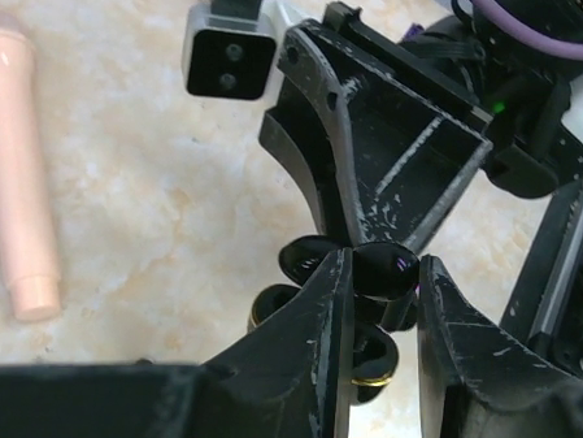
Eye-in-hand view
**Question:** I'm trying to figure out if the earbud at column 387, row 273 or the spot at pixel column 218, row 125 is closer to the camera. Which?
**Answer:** the earbud at column 387, row 273

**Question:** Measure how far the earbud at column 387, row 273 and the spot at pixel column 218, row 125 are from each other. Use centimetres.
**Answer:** My estimate is 38.1 centimeters.

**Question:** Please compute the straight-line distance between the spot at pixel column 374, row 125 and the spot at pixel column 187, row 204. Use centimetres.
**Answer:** 25.3 centimeters or so.

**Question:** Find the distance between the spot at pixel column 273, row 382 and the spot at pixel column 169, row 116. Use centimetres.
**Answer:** 44.2 centimeters or so.

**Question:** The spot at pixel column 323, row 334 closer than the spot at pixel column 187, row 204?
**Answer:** yes

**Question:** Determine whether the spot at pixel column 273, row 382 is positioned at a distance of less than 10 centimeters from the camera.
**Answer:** yes

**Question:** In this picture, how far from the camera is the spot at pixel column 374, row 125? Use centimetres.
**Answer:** I'd say 23.1 centimeters.

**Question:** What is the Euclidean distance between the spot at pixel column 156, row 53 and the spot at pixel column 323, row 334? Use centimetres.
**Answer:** ~46.9 centimeters

